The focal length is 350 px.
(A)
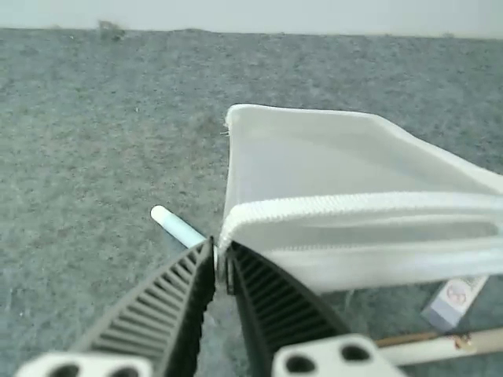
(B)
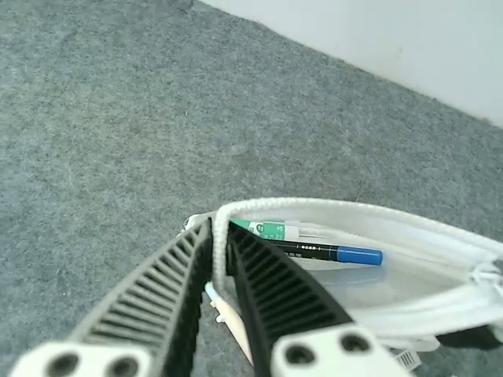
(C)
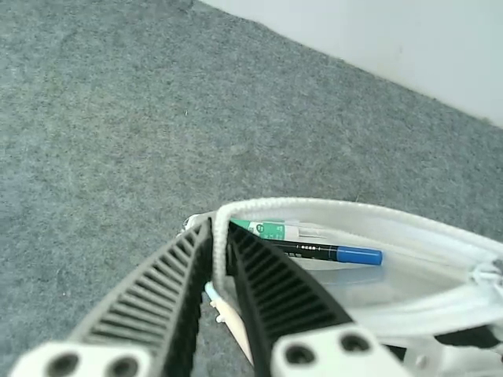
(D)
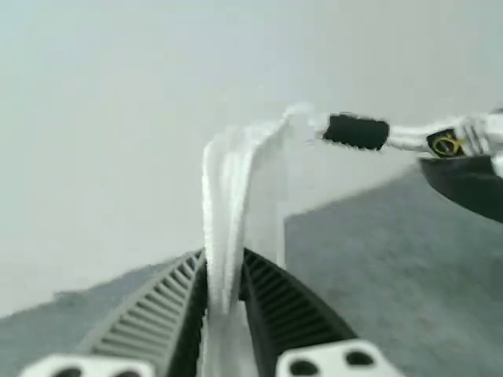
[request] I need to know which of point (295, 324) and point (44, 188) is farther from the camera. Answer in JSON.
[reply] {"estimate": "point (44, 188)"}
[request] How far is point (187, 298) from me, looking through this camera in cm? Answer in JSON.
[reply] {"estimate_cm": 9.6}
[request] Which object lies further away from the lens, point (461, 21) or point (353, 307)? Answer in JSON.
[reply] {"estimate": "point (461, 21)"}
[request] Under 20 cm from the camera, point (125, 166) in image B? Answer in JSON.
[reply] {"estimate": false}
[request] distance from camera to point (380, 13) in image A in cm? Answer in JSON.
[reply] {"estimate_cm": 42.6}
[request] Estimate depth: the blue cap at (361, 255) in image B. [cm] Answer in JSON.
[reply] {"estimate_cm": 17.3}
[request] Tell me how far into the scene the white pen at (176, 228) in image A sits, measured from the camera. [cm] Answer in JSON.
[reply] {"estimate_cm": 25.0}
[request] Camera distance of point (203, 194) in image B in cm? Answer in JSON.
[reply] {"estimate_cm": 34.0}
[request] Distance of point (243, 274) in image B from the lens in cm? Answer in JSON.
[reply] {"estimate_cm": 10.7}
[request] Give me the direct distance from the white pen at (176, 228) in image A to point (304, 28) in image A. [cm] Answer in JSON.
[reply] {"estimate_cm": 32.5}
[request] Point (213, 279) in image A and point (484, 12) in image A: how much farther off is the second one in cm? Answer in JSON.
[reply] {"estimate_cm": 28.4}
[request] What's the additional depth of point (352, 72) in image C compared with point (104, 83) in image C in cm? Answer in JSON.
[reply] {"estimate_cm": 6.7}
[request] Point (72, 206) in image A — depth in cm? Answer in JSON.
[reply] {"estimate_cm": 27.2}
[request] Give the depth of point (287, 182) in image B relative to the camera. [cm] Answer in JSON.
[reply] {"estimate_cm": 36.5}
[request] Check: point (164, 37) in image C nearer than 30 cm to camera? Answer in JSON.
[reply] {"estimate": false}
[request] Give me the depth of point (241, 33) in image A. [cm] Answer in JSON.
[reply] {"estimate_cm": 43.5}
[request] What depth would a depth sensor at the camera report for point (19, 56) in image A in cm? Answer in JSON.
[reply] {"estimate_cm": 41.9}
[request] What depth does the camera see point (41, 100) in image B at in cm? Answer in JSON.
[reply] {"estimate_cm": 35.1}
